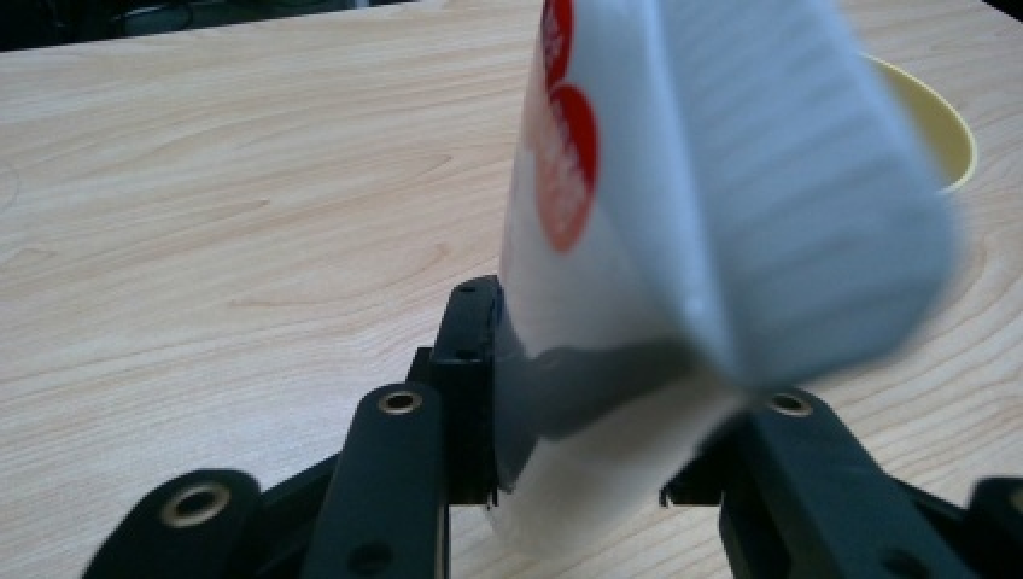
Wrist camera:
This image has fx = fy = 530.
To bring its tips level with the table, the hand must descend 101 millimetres.
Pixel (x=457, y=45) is 0 millimetres above the table.
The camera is 197 millimetres above the table.
